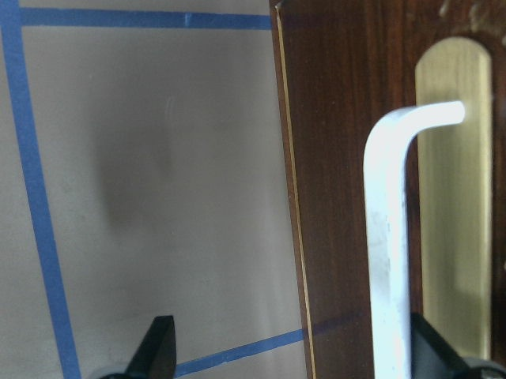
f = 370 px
Input: Say right or left: where are the gripper jaws relative to the thin white handle at (392,134) in the photo? Format: JSON
Output: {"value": "left"}
Input: Which way in the image, up or down, should the robot move the brass-coloured plate at (454,69) to put it at the thin white handle at (392,134)? Format: JSON
Output: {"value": "down"}
Input: is the brass-coloured plate at (454,69) sitting to the right of the fingers? Format: JSON
Output: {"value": true}
